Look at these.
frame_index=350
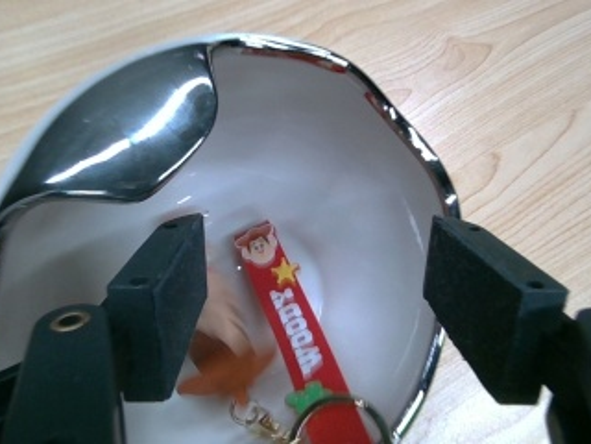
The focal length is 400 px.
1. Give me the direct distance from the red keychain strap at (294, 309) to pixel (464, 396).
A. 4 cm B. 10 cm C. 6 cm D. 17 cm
B
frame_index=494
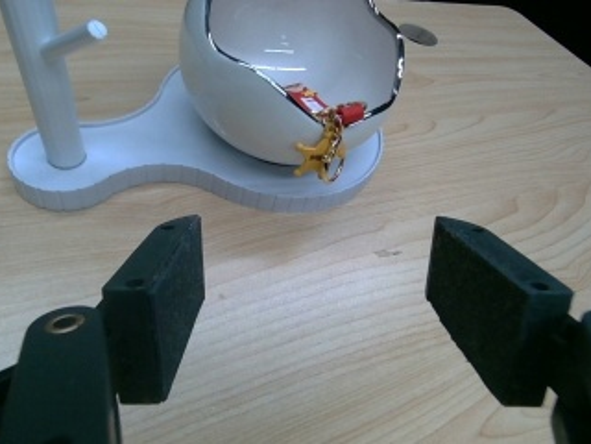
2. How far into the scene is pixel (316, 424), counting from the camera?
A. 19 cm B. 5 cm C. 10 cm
A
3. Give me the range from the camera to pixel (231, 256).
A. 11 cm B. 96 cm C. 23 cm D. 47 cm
C
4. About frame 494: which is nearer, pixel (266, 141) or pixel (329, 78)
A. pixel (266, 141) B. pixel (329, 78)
A
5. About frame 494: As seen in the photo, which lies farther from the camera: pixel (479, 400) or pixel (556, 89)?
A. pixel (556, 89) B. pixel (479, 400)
A
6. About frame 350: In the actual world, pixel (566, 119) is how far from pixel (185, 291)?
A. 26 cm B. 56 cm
A
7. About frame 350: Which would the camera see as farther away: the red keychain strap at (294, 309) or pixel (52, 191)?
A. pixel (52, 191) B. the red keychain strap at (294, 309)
B
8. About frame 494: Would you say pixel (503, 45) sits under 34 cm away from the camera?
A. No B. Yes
A
